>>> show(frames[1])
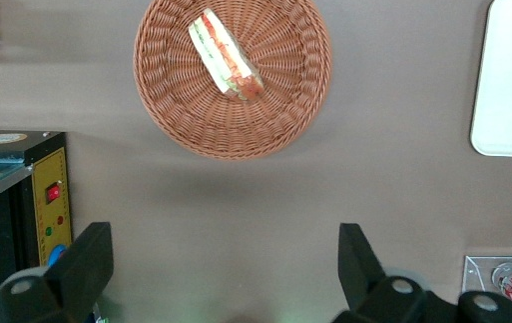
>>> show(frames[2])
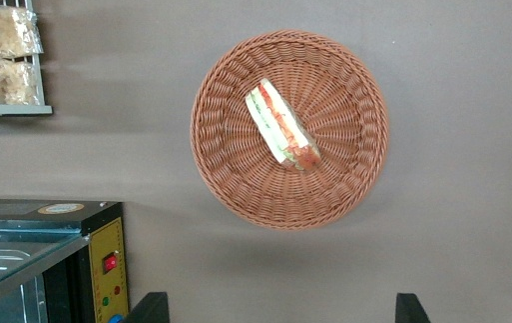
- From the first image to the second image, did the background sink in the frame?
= yes
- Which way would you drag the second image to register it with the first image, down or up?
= up
